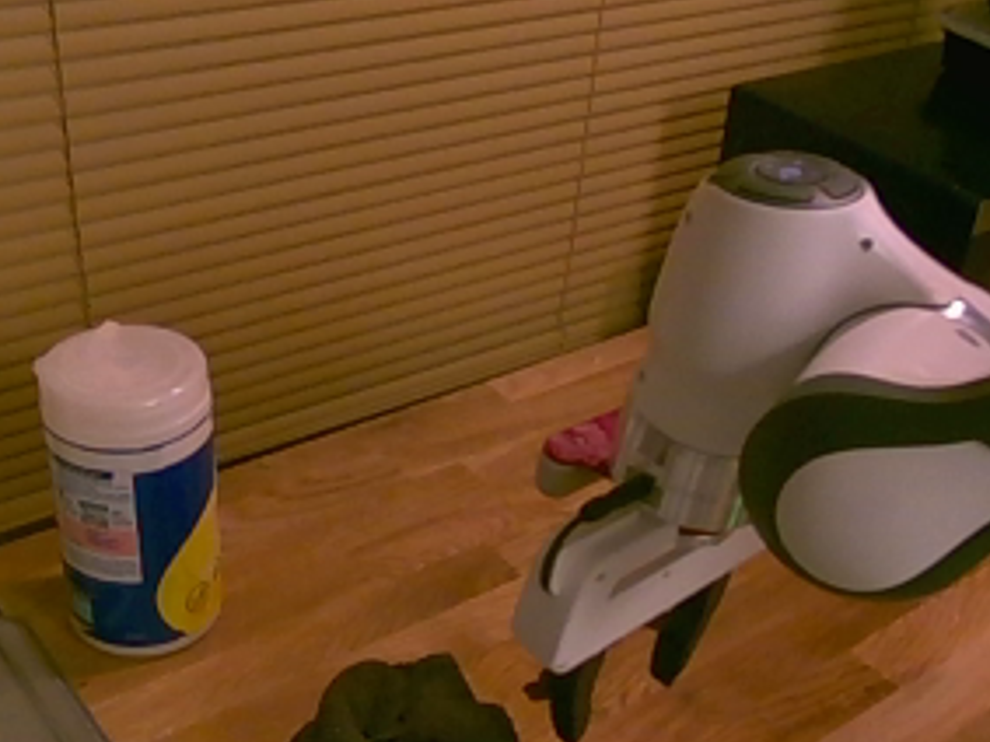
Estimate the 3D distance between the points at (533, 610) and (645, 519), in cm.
7.1
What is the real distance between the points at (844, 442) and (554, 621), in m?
0.199
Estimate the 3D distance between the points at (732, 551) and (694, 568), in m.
0.035
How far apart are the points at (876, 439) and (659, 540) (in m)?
0.182
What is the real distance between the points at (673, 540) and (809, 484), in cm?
16.9
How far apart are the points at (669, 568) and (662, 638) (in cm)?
12.3
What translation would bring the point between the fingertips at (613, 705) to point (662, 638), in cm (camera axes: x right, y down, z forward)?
3.0, -3.7, 1.3
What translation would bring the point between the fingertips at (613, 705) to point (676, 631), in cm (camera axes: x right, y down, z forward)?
3.7, -4.3, 0.2
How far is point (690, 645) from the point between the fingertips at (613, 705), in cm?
5.7
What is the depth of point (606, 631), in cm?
71.6
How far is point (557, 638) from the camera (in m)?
0.687
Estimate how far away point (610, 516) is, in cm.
68.3
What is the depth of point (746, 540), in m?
0.781
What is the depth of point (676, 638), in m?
0.832
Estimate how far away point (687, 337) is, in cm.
64.2
